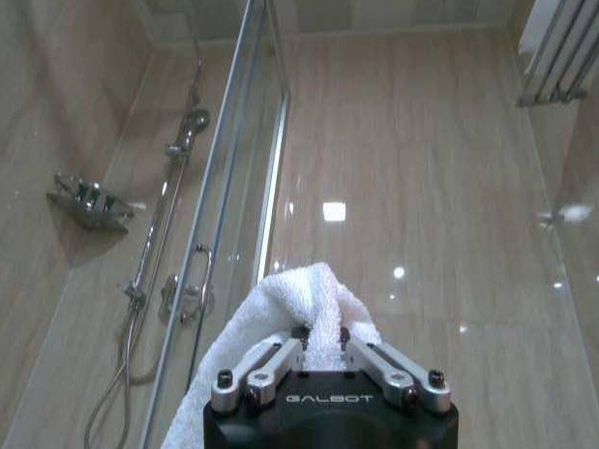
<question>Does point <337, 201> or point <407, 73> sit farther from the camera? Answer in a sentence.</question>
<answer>That's point <407, 73>.</answer>
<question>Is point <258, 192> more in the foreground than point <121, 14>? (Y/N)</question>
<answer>Y.</answer>
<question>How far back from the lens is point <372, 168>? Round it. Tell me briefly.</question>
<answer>Somewhere near 5 ft.</answer>
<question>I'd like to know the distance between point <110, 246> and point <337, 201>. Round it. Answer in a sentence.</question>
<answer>That's roughly 3 ft.</answer>
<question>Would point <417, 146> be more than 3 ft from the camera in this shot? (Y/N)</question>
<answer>Y.</answer>
